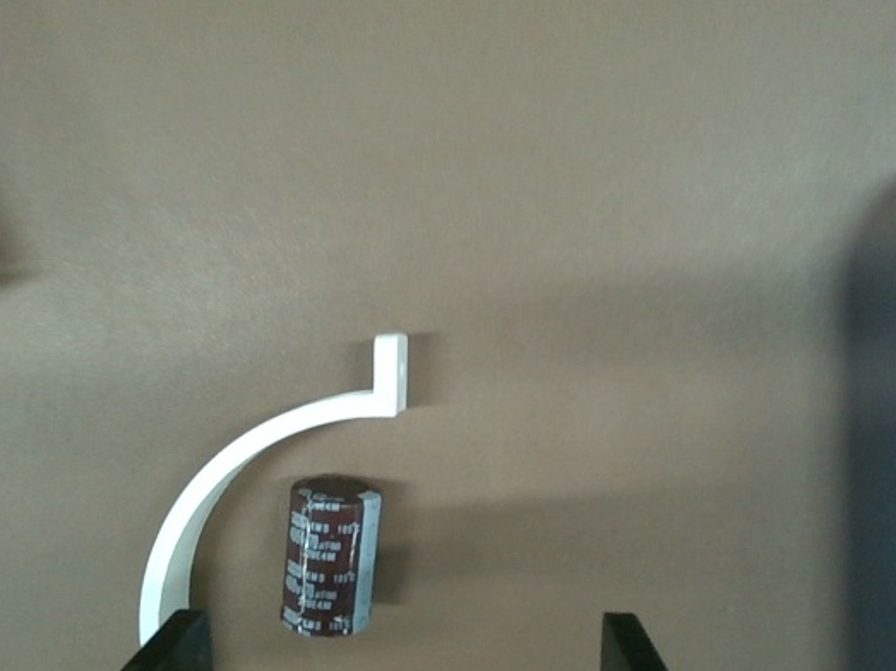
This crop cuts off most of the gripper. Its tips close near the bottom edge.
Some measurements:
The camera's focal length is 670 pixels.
The remaining forward travel before the fingers are even with the electrolytic capacitor is 43 mm.
The left/right displacement of the electrolytic capacitor relative to the tool tip is 26 mm to the left.
